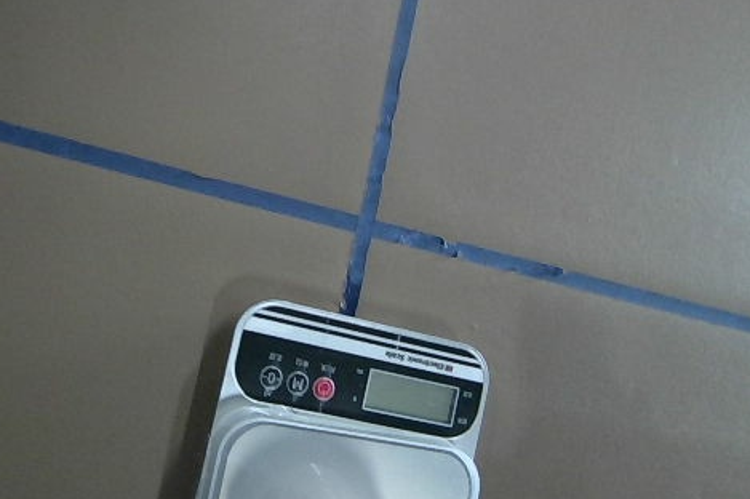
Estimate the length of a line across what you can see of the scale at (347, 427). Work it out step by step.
Actual size ≈ 14.7 cm
Edges: (209, 435), (477, 497)
Size in the image = √((477 − 209)² + (497 − 435)²) = 275 px
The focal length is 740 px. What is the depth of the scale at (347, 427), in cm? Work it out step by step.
Depth = focal length × actual size / size in the image = 740 × 14.7 / 275 = 39.6 cm
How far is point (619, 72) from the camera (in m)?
0.471
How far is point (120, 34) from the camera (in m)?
0.383
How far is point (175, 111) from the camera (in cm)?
38.9
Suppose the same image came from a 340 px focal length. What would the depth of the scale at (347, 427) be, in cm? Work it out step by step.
Depth = focal length × actual size / size in the image = 340 × 14.7 / 275 = 18.2 cm
